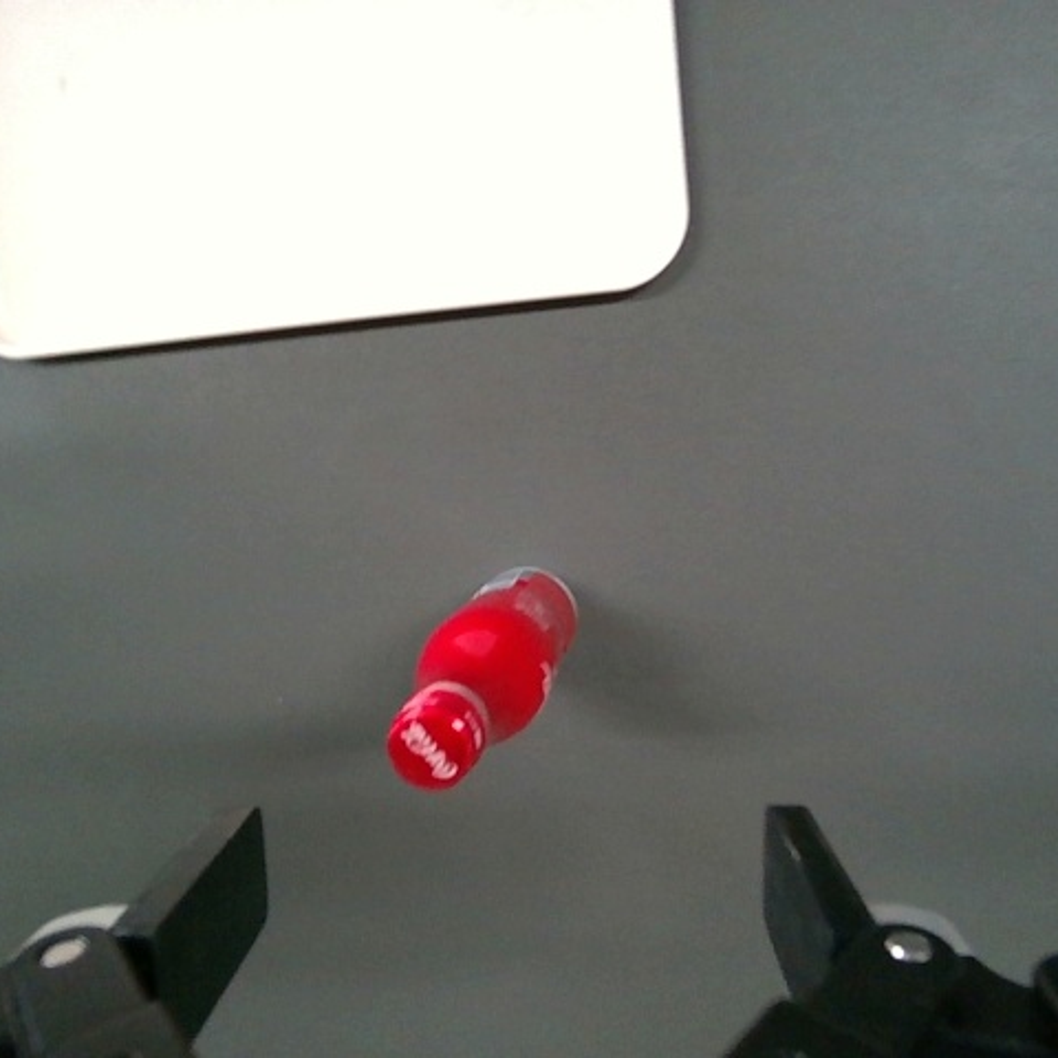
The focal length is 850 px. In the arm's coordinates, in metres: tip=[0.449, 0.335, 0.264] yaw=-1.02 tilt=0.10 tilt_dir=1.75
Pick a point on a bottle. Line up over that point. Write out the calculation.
Bottle: at (488, 662)
Going straight down, the gripper lands at: (596, 584)
Offset right in the picture ≈ -0.030 m
Offset up in the picture ≈ -0.006 m
Picture right, in the arm's axes = (cos(yaw), sin(yaw)) = (cos(-1.02), sin(-1.02)) = (0.523, -0.852)
Picture up, in the arm's axes = (-sin(yaw), cos(yaw)) = (0.852, 0.523)
Move = offset right * picture right + offset up * picture up = -0.030 * (0.523, -0.852) + (-0.006) * (0.852, 0.523) = (-0.021, 0.022) m
Goal = tip + move = (0.449, 0.335) + (-0.021, 0.022) = (0.428, 0.357) m
Length of the move = sqrt((-0.021)^2 + 0.022^2) = 0.030 m
Lined up before moving (within 0.02 m)? 0.030 >= 0.02, so no
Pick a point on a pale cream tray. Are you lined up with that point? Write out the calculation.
Pale cream tray: at (164, 170)
Going straight down, the gripper lands at: (596, 584)
Offset right in the picture ≈ -0.213 m
Offset up in the picture ≈ 0.214 m
Picture right, in the arm's axes = (cos(yaw), sin(yaw)) = (cos(-1.02), sin(-1.02)) = (0.523, -0.852)
Picture up, in the arm's axes = (-sin(yaw), cos(yaw)) = (0.852, 0.523)
Move = offset right * picture right + offset up * picture up = -0.213 * (0.523, -0.852) + 0.214 * (0.852, 0.523) = (0.071, 0.293) m
Goal = tip + move = (0.449, 0.335) + (0.071, 0.293) = (0.520, 0.628) m
Length of the move = sqrt(0.071^2 + 0.293^2) = 0.301 m
Lined up (within 0.02 m)? 0.301 >= 0.02, so no
